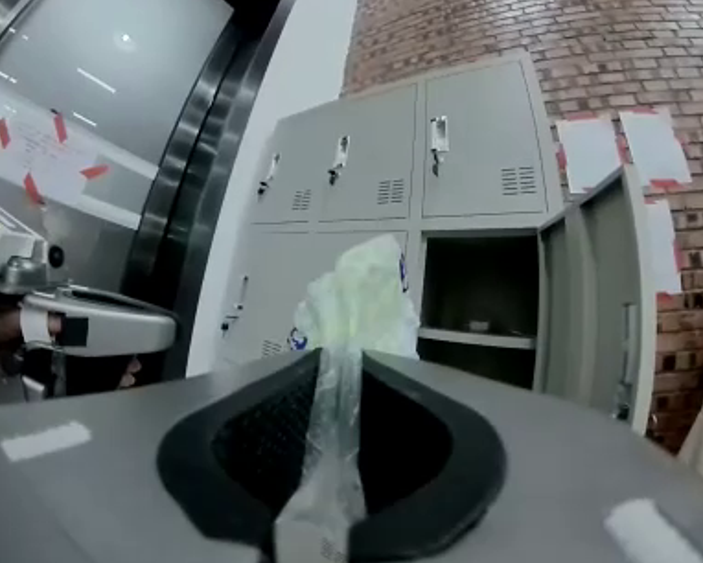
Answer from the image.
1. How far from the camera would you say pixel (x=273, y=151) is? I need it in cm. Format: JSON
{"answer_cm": 91.9}
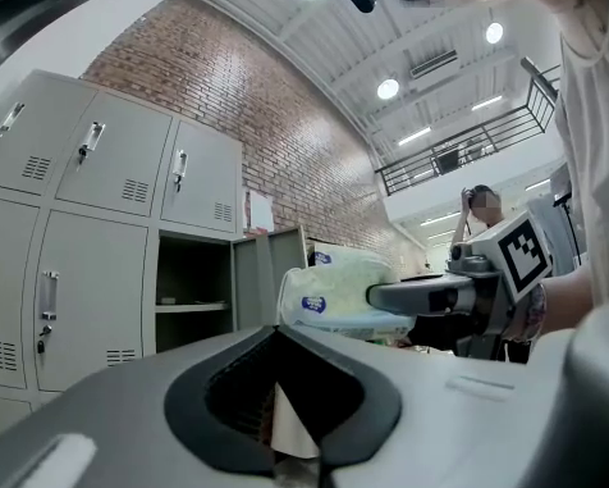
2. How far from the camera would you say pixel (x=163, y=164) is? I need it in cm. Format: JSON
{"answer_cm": 48.1}
